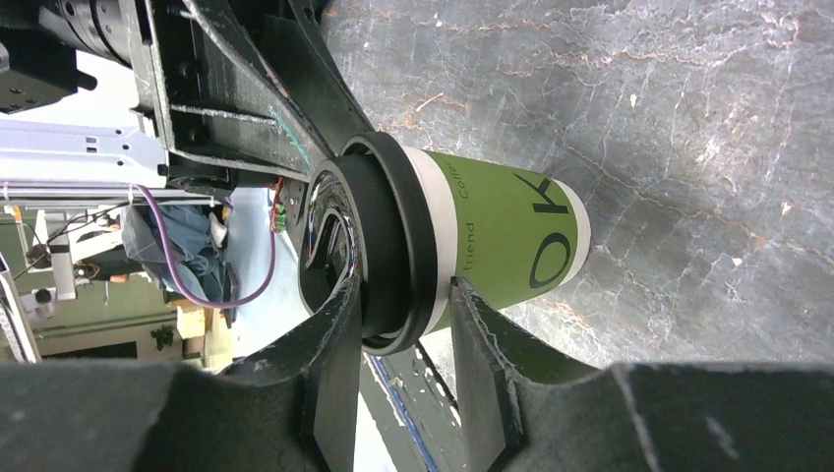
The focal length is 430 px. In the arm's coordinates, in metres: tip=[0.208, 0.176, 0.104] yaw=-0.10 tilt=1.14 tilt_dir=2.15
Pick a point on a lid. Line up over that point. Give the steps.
Lid: at (379, 247)
Where the gripper would land: (547, 263)
Gap right in the image: about 0.004 m
Gap up in the image: about 0.016 m
Image right, in the arm's axes = (cos(yaw), sin(yaw)) = (cos(-0.10), sin(-0.10)) = (0.995, -0.100)
Image up, in the arm's axes = (-sin(yaw), cos(yaw)) = (0.100, 0.995)
Move = gap right * image right + gap up * image up = 0.004 * (0.995, -0.100) + 0.016 * (0.100, 0.995) = (0.006, 0.016) m
New position = tip + move = (0.208, 0.176) + (0.006, 0.016) = (0.214, 0.192) m
Length of the move = sqrt(0.006^2 + 0.016^2) = 0.017 m
Lined up before the move (within 0.02 m)? 0.017 < 0.02, so yes
